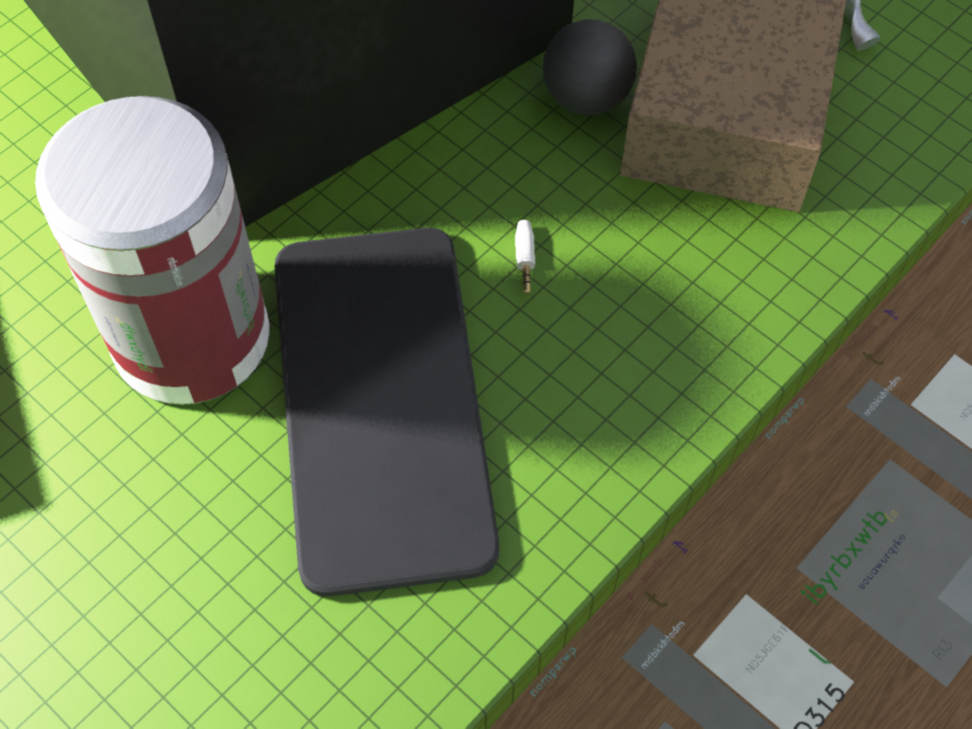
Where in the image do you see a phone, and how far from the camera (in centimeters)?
(382,415), 56.0 centimeters

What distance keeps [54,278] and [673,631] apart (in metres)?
0.799

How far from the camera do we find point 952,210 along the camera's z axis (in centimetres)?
62.5

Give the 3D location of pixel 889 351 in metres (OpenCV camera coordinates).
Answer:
(0.408, -0.013, 1.402)

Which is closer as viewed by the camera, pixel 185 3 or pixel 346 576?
pixel 185 3

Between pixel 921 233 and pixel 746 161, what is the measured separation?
0.087m

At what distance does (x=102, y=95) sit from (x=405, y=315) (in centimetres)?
18.7

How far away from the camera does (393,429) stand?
55.7 cm

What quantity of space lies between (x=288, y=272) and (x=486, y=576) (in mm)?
159

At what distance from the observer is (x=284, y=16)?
1.738ft

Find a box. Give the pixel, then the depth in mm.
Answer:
(735,97), 594 mm

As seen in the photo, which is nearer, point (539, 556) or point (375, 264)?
point (539, 556)

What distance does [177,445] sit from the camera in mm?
562

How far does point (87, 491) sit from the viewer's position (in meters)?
0.552

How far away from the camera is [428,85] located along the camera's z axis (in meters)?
0.624

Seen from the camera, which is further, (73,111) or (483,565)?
(73,111)

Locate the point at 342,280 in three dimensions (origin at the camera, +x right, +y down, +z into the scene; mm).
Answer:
(-61, -36, 591)

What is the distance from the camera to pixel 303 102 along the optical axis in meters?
0.575

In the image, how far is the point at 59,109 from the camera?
0.646m
